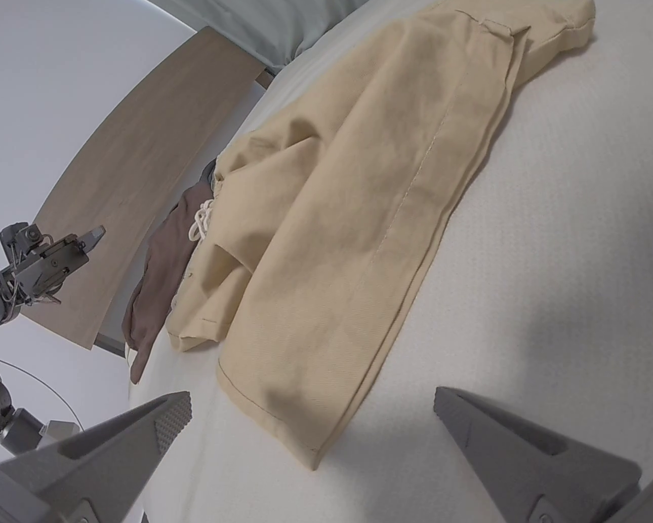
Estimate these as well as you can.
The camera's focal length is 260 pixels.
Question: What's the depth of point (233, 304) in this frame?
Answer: It's 18.4 cm away.

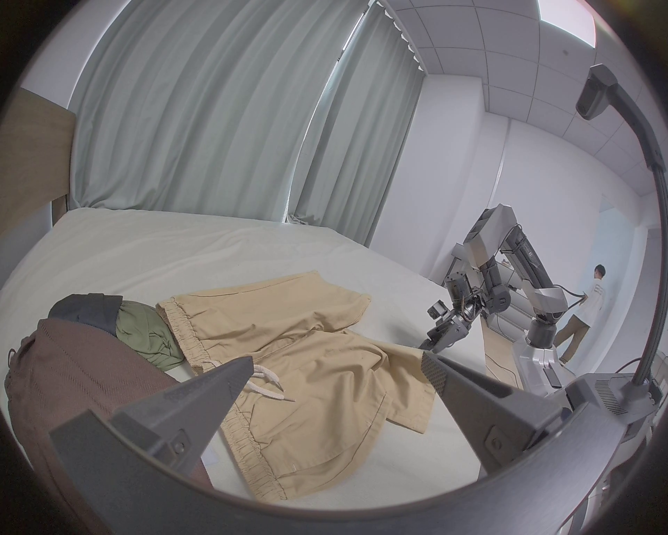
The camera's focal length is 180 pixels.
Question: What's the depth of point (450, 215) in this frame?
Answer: It's 202.9 cm away.

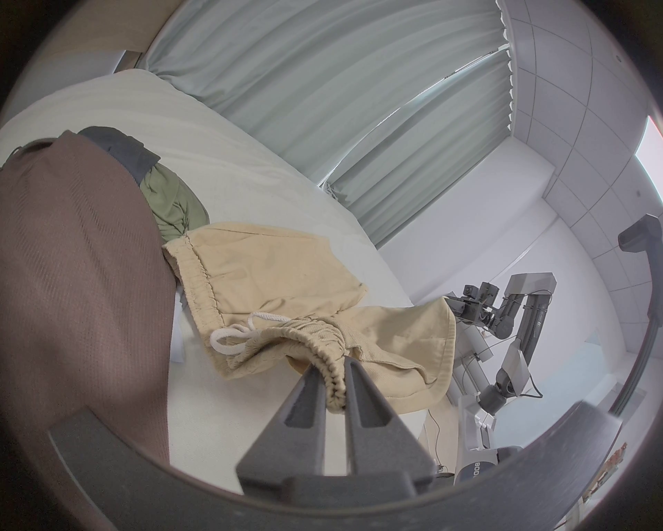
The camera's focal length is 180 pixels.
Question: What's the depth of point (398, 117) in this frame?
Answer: It's 106.5 cm away.

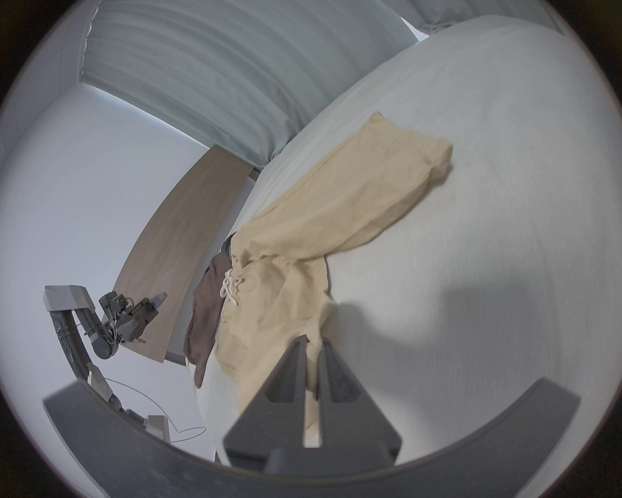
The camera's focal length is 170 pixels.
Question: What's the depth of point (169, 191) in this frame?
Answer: It's 89.5 cm away.

